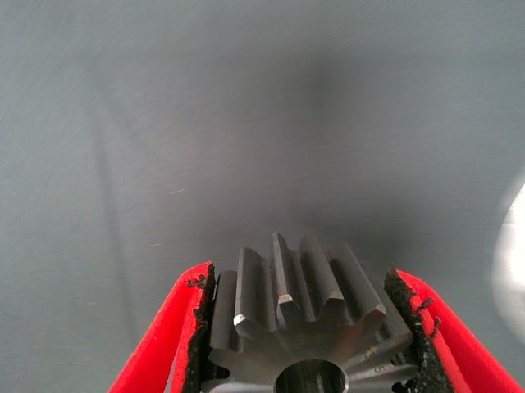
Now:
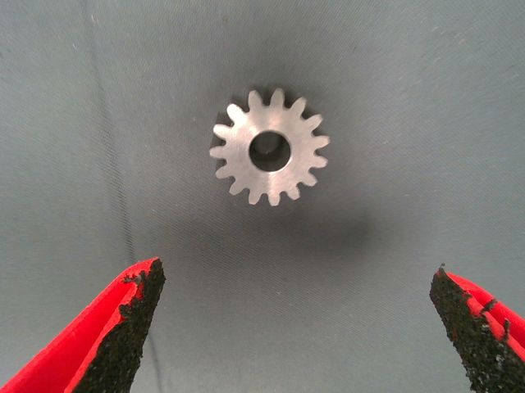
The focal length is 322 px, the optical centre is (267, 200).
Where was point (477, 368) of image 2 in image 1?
on the gripper
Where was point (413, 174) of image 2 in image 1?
out of view
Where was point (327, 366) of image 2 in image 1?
out of view
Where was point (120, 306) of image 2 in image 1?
on the gripper
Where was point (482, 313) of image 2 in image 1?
on the gripper
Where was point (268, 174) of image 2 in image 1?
out of view
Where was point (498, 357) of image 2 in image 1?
on the gripper
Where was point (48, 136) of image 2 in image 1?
out of view
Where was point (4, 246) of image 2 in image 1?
out of view
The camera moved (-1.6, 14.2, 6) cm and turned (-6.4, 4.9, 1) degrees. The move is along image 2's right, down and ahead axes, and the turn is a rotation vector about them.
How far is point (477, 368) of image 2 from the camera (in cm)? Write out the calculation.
Match in image 1: it moves with the camera, so can't triangulate
Depth ≈ 7.5 cm
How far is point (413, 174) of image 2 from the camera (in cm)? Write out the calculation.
Match in image 1: out of view, so can't triangulate
Depth ≈ 15.2 cm
